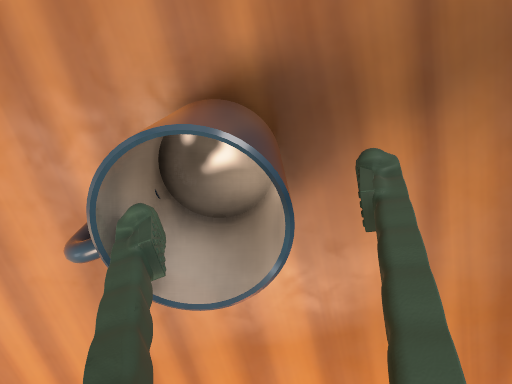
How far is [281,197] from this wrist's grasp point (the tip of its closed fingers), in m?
0.030

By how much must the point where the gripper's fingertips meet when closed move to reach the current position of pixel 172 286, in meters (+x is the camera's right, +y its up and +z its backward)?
(-0.042, -0.044, -0.002)

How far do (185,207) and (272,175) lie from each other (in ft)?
0.397

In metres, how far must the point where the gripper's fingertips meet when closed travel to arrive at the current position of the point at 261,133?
0.033

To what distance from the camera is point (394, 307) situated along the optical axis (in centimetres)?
7.7

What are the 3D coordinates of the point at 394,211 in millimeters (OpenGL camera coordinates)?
(45, -6, -114)

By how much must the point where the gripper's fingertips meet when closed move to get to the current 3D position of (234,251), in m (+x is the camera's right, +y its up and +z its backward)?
(-0.013, -0.031, -0.030)

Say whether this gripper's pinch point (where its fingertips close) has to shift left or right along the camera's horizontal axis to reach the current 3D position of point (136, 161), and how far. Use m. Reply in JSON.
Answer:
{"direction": "left", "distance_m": 0.064}

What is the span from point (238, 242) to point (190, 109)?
0.273 feet

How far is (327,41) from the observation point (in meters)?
0.214

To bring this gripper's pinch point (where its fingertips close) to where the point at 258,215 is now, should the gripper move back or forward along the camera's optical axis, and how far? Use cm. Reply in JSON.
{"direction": "forward", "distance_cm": 5.2}

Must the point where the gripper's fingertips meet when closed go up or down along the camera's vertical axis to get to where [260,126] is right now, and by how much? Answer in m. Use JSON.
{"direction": "up", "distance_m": 0.039}

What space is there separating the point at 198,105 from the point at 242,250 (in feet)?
0.277

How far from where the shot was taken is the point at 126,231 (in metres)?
0.154

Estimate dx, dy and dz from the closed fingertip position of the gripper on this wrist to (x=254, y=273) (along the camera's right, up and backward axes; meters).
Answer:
(-0.001, -0.037, 0.002)

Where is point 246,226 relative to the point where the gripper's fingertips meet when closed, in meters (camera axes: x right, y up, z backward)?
(-0.007, -0.019, -0.052)

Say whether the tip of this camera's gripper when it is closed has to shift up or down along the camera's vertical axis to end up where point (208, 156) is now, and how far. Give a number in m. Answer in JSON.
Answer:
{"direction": "up", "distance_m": 0.027}

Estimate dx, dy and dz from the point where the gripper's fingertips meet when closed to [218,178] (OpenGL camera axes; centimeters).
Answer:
(-2.6, 1.2, -6.4)

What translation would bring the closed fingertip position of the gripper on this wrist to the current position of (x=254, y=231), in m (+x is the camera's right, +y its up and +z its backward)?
(-0.001, -0.021, -0.038)

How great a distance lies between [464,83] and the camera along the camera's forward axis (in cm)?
22.3
